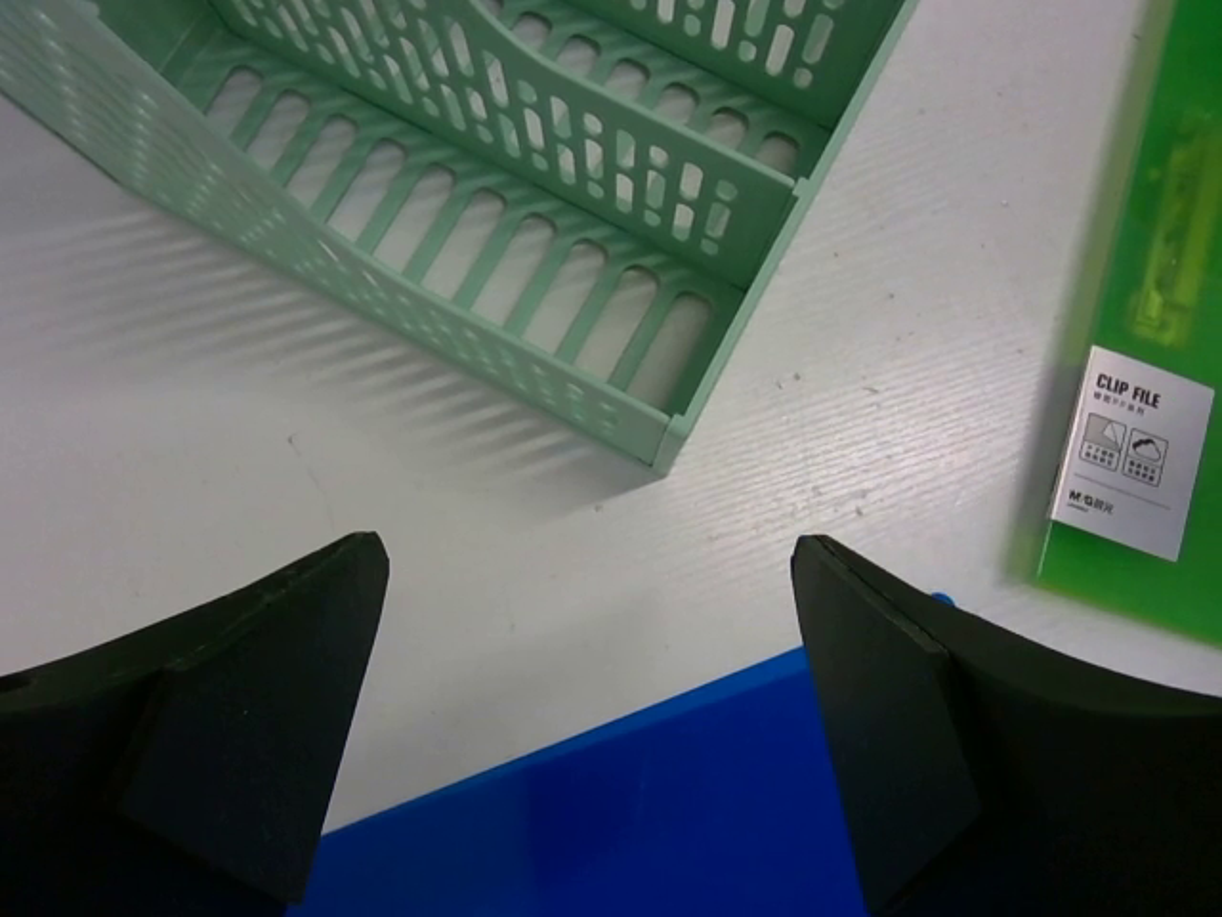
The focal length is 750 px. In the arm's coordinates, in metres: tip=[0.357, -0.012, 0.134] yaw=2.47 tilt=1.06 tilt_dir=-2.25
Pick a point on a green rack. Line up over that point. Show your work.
Green rack: at (631, 153)
Where the gripper would land: (600, 575)
Error right in the picture ≈ 0.012 m
Error up in the picture ≈ 0.140 m
Picture right, in the arm's axes = (cos(yaw), sin(yaw)) = (cos(2.47), sin(2.47)) = (-0.783, 0.622)
Picture up, in the arm's axes = (-sin(yaw), cos(yaw)) = (-0.622, -0.783)
Move = error right · picture right + error up · picture up = 0.012 · (-0.783, 0.622) + 0.140 · (-0.622, -0.783) = (-0.096, -0.102) m
New position = tip + move = (0.357, -0.012) + (-0.096, -0.102) = (0.261, -0.114) m
Length of the move = √((-0.096)² + (-0.102)²) = 0.140 m
Lined up already (within 0.02 m)? 0.140 ≥ 0.02, so no
